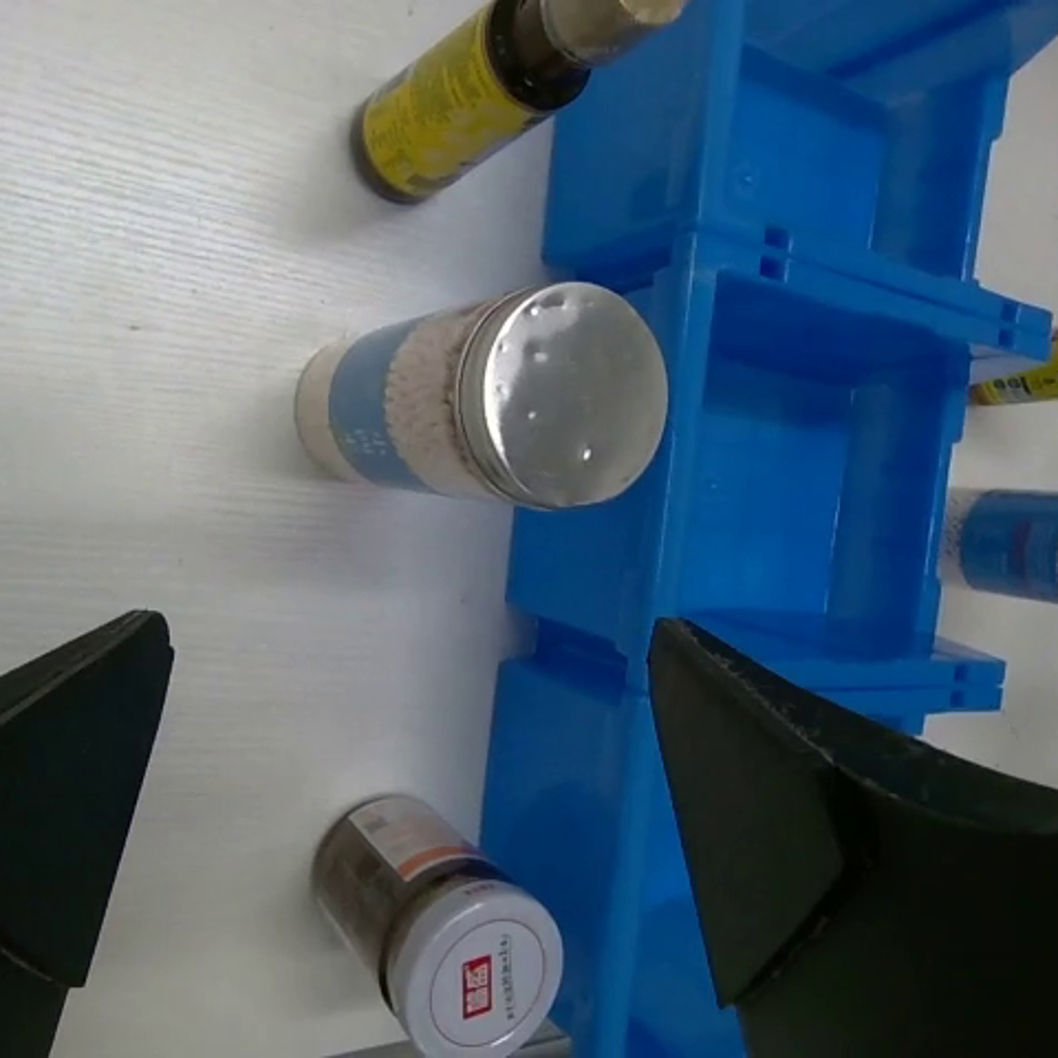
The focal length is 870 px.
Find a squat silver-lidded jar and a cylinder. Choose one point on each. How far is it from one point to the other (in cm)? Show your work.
Squat silver-lidded jar: pixel (523, 397), depth ≈ 21.1 cm
Cylinder: pixel (463, 953), depth ≈ 28.2 cm
Offset across the image ≈ 17.1 cm
Depth offset = 28.2 - 21.1 = 7.1 cm
Straight-line distance = √(offset across the image² + depth offset²) = √(17.1² + 7.1²) = 18.5 cm
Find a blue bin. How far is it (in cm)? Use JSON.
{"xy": [768, 177], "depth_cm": 42.8}
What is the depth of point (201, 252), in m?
0.316
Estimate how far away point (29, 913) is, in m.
0.102
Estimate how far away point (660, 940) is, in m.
0.405
